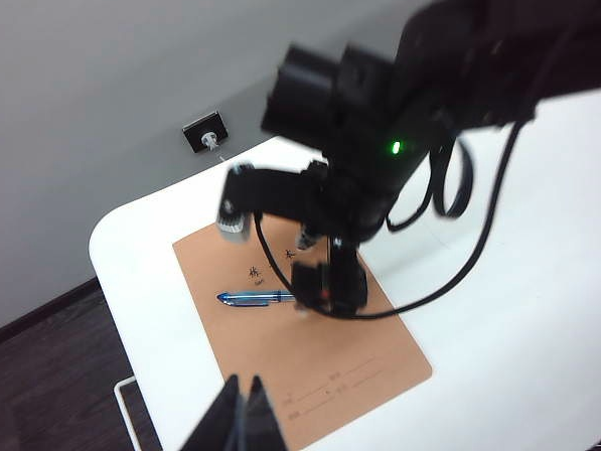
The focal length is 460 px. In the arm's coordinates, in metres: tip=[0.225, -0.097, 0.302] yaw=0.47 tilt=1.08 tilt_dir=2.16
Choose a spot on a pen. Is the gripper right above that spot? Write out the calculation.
Pen: at (240, 299)
Spot straight below the gripper: below the image
Gap right in the image: about -0.115 m
Gap up in the image: about 0.155 m
Image right, in the arm's axes = (cos(yaw), sin(yaw)) = (cos(0.47), sin(0.47)) = (0.892, 0.453)
Image up, in the arm's axes = (-sin(yaw), cos(yaw)) = (-0.453, 0.892)
Move = gap right * image right + gap up * image up = -0.115 * (0.892, 0.453) + 0.155 * (-0.453, 0.892) = (-0.173, 0.086) m
Target = tip + move = (0.225, -0.097) + (-0.173, 0.086) = (0.052, -0.011) m
Distance to move = sqrt((-0.173)^2 + 0.086^2) = 0.193 m
Lined up (within 0.02 m)? 0.193 >= 0.02, so no
